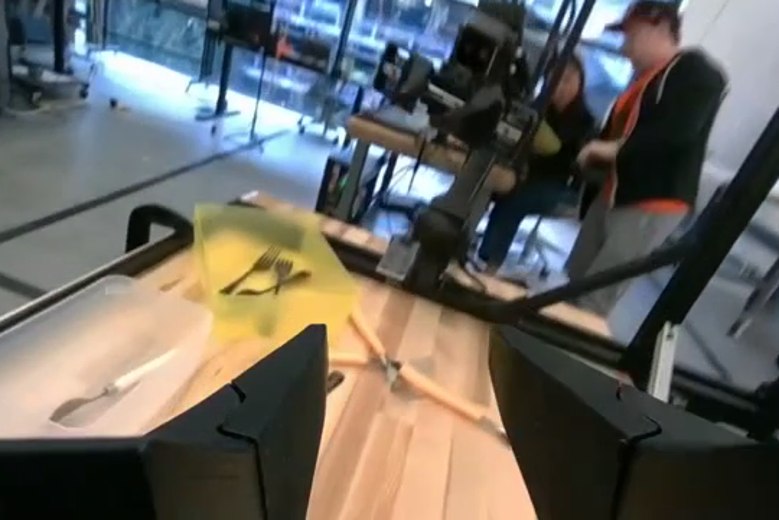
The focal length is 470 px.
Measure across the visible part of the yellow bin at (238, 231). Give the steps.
Actual span ≈ 19.3 cm
Edges: (201, 275), (349, 275)
Apparent span = 349 − 201 = 148 px
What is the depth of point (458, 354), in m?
0.664
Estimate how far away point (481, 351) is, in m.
0.689
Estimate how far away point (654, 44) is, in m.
1.875
